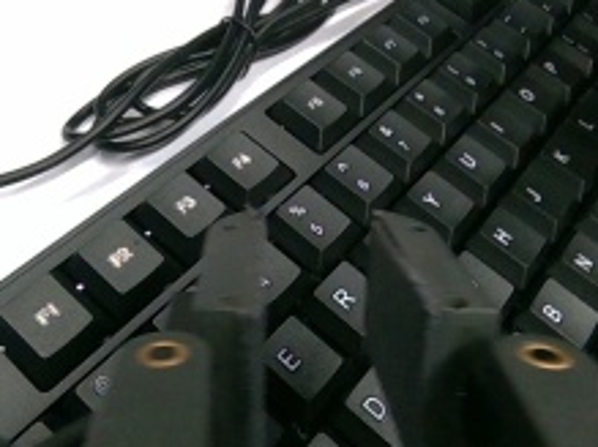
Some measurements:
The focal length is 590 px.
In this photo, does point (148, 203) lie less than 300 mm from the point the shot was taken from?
Yes
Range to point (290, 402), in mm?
The distance between the lens and point (290, 402) is 116 mm.
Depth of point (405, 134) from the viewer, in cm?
Point (405, 134) lies at roughly 16.0 cm from the camera.
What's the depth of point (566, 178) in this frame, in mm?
The range from the camera to point (566, 178) is 165 mm.
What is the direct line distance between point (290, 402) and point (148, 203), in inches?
The distance separating point (290, 402) and point (148, 203) is roughly 2.1 in.
